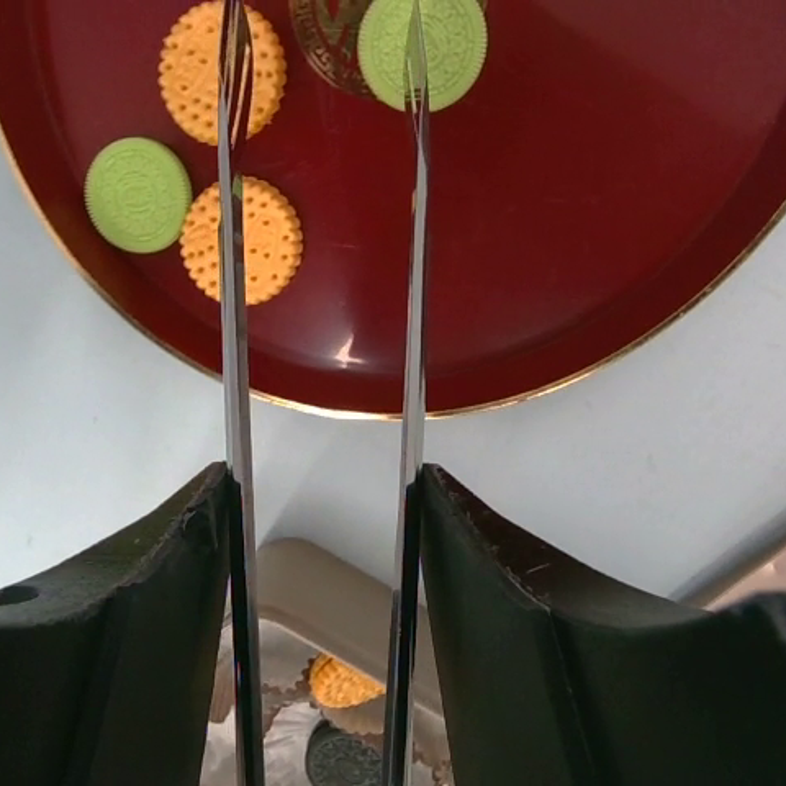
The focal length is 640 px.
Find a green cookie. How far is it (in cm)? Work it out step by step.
Pixel: (138, 187)
Edge pixels: (118, 246), (155, 141)
Apparent span = sqrt((155 - 118)**2 + (246 - 141)**2) = 111 px
True span ~ 4.4 cm
Distance from the camera = focal length * true span / apparent span = 640 * 4.4 / 111 = 25.4 cm
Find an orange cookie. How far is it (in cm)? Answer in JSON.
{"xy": [189, 66], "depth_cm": 23.2}
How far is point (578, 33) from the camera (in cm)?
21.8
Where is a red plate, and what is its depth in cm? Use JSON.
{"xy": [629, 140], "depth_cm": 22.4}
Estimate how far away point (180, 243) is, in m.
0.25
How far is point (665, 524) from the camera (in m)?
0.26
